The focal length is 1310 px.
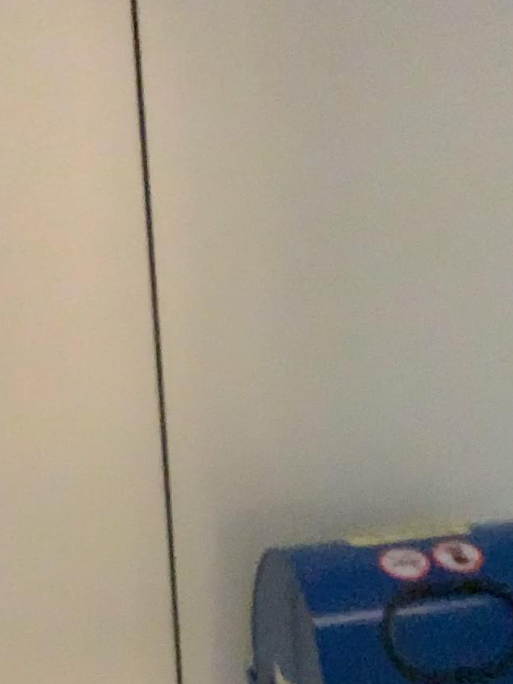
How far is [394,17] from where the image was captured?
1.96m

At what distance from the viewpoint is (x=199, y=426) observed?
6.45ft

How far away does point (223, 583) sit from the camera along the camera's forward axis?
6.56 ft

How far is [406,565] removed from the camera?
1665mm

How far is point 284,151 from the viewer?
6.39 ft

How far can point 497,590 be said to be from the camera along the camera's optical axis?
1658mm

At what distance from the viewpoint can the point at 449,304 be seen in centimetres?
203

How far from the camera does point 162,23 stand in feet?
6.20

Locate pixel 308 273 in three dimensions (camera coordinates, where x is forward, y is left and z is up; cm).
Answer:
(198, -8, 10)

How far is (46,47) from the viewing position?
186 cm
